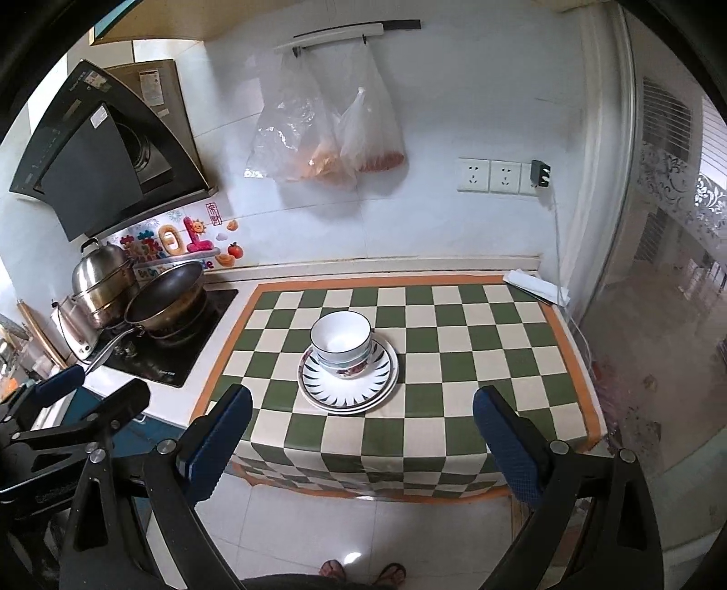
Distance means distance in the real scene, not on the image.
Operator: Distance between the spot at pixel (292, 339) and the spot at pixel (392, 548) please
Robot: They're about 0.941 m apart.
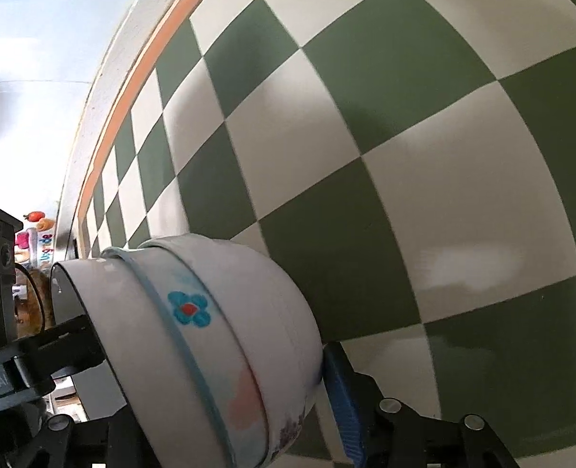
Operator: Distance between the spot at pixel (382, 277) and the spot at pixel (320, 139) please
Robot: They're about 0.070 m apart.
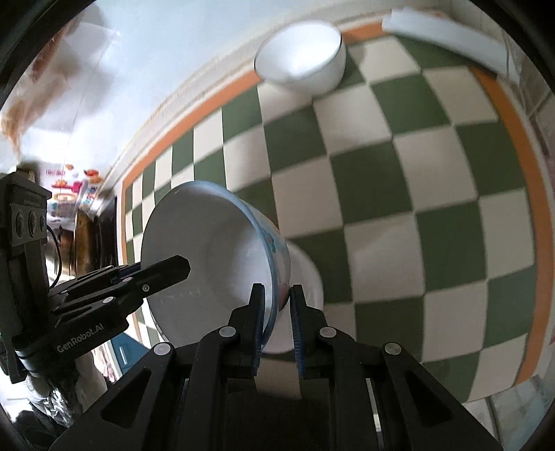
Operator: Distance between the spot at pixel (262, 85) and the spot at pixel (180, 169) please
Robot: They're about 0.214 m apart.
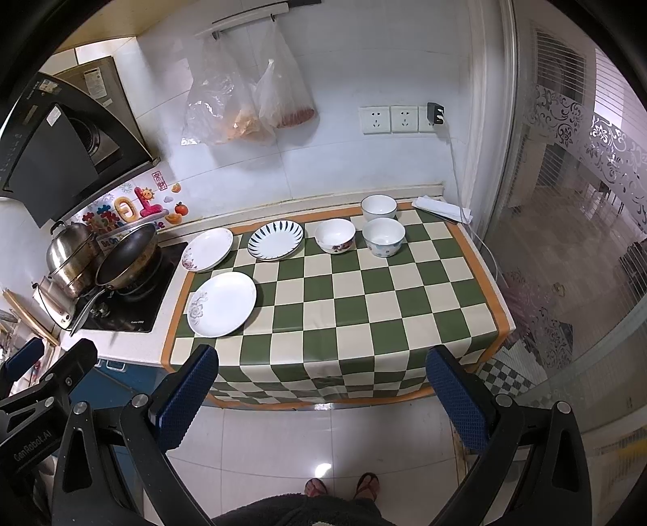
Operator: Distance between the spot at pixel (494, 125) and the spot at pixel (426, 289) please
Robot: They're about 0.510 m apart.
